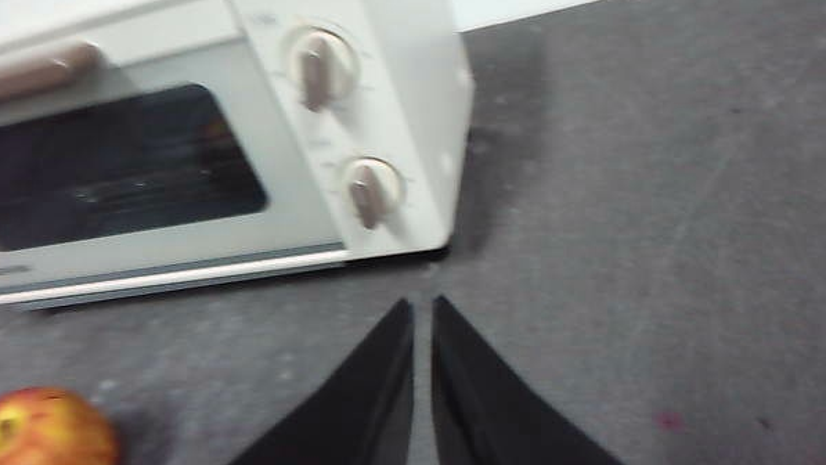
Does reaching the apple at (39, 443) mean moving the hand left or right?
left
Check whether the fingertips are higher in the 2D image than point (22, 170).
no
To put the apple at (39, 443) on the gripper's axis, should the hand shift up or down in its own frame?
down
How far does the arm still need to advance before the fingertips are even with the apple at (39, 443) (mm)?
115
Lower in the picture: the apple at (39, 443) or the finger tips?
the apple at (39, 443)
